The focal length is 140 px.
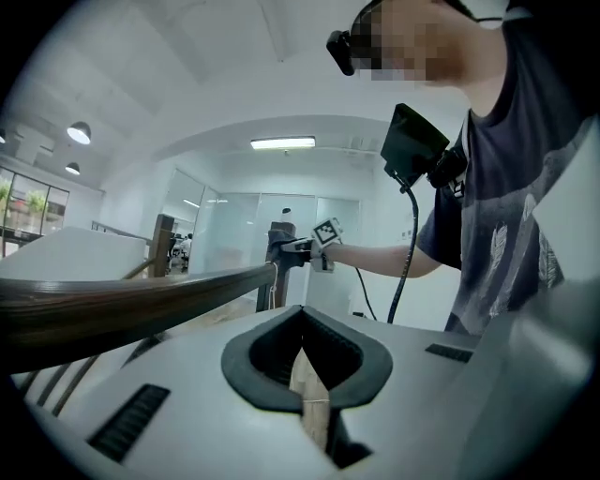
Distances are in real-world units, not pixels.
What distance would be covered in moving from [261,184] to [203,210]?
1427 mm

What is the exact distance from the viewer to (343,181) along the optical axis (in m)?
2.639

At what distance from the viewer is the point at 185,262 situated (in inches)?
143.56

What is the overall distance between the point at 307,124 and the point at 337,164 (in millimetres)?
1922

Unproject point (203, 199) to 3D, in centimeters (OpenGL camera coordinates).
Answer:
(-216.0, 89.5, -275.2)

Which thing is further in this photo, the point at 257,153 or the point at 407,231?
the point at 257,153

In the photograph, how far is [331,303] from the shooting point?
2.536m

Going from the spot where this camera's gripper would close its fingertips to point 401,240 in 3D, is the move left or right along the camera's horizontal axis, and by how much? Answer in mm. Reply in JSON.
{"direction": "right", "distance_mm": 1218}

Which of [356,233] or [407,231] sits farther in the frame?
[356,233]

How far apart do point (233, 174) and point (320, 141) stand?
6.886 feet

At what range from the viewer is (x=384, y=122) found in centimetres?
77.4

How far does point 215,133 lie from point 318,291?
9.121 feet

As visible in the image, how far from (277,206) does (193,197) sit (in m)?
1.871

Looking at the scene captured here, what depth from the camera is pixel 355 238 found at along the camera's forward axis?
8.410 ft

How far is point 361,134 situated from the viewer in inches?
38.42

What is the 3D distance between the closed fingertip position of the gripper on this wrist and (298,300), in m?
2.711

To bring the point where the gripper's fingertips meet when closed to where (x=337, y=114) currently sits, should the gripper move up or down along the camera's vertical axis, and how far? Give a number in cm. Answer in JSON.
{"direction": "up", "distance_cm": 96.6}

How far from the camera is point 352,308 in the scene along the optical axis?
8.129ft

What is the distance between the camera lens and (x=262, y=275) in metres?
0.500

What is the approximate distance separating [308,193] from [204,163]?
2318 mm

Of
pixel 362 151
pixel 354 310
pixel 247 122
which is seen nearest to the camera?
pixel 247 122

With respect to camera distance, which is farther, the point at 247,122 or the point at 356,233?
the point at 356,233

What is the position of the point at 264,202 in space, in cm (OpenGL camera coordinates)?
(-74.5, 75.6, -285.2)

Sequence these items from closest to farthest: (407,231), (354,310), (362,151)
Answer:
(407,231) → (362,151) → (354,310)

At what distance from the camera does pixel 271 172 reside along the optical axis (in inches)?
112.29

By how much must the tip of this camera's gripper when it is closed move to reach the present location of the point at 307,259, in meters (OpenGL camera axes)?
(0.014, -0.006, -0.305)

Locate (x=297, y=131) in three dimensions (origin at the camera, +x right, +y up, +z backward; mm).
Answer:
(-26, 949, -1075)
